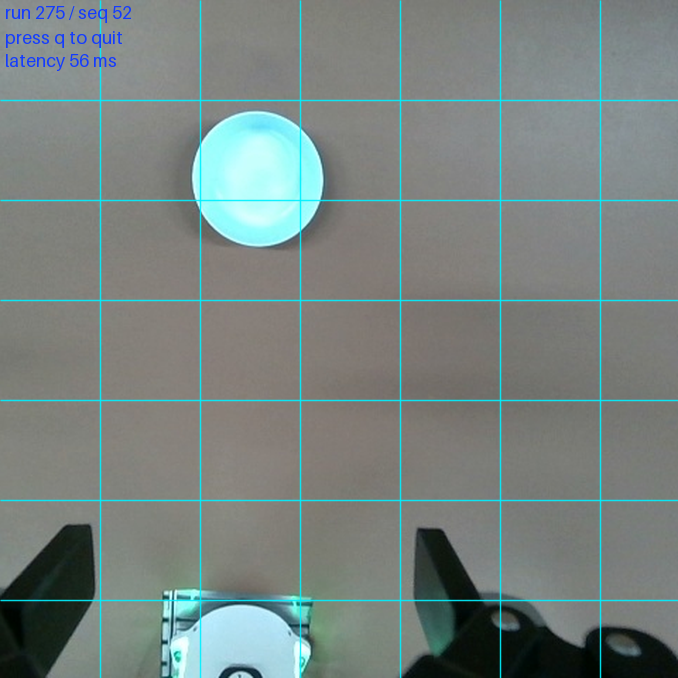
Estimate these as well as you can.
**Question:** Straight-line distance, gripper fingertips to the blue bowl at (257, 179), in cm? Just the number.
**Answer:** 43.2

